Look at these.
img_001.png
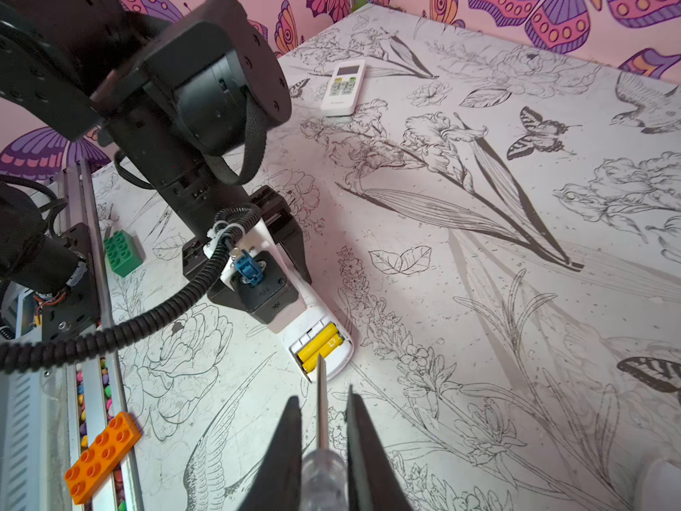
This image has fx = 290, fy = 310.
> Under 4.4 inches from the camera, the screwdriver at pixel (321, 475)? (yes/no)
yes
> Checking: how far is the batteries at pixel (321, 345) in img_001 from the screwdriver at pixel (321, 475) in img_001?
about 7.5 inches
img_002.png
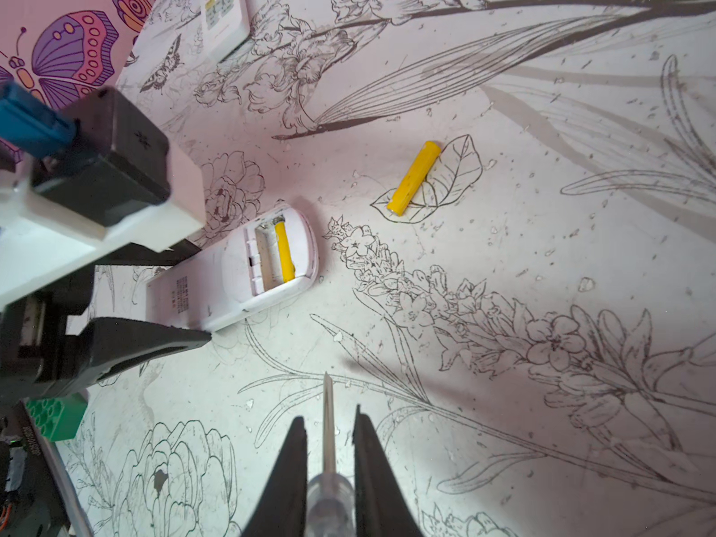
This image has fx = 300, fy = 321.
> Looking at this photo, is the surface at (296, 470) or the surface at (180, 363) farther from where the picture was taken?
the surface at (180, 363)
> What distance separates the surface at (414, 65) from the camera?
about 8.1 inches
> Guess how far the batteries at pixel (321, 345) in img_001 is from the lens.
about 9.9 inches
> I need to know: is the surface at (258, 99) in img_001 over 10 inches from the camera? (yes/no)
no
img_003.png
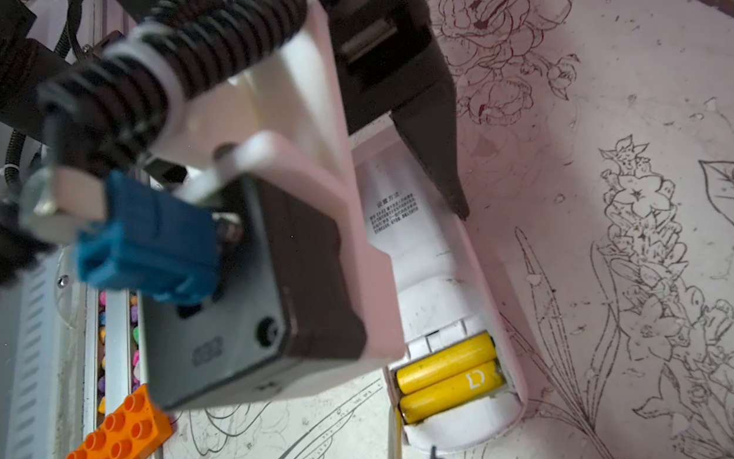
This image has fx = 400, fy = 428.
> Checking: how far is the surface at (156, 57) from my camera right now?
about 2.6 inches
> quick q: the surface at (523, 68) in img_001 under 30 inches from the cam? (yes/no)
yes
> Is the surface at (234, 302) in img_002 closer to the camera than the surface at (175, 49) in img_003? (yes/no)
no
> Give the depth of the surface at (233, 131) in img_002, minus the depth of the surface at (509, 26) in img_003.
2.0 inches
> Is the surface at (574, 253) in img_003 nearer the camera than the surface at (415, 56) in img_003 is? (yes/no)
no
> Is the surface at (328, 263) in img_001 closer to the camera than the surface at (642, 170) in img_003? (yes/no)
no
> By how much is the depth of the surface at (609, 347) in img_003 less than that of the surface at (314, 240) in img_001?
8.1 inches
